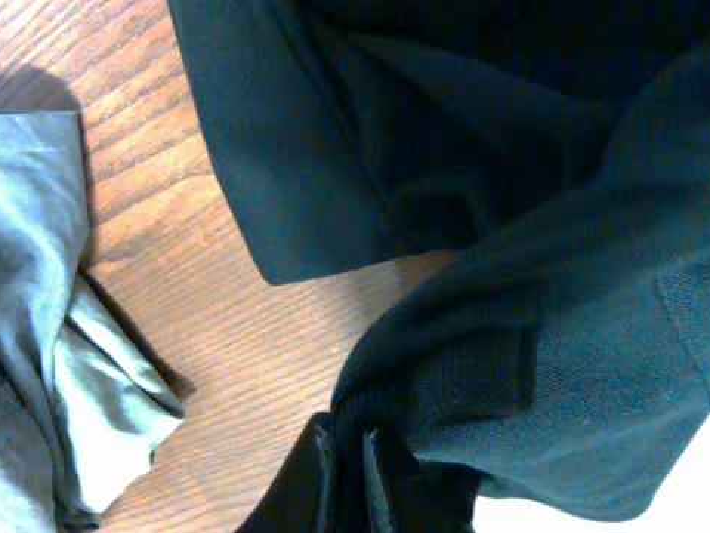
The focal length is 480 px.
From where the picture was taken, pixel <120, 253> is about 8.9 in away.
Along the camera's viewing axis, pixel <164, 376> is 9.4 in out.
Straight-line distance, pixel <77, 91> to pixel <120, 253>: 2.9 in.
